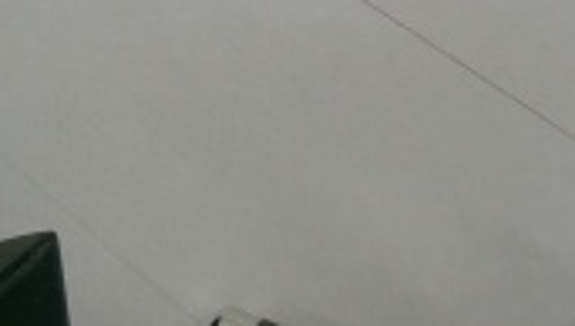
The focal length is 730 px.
The distance between the lens and the spot at (391, 210) is 177 millimeters.
The distance from the camera to the spot at (371, 260) is 174 millimeters.
The distance between the lens and the spot at (1, 119) is 205 millimeters.
As the crow flies, the spot at (364, 216) to the spot at (465, 233) is 25 millimeters.
From the lens, the spot at (465, 233) is about 171 millimeters away.
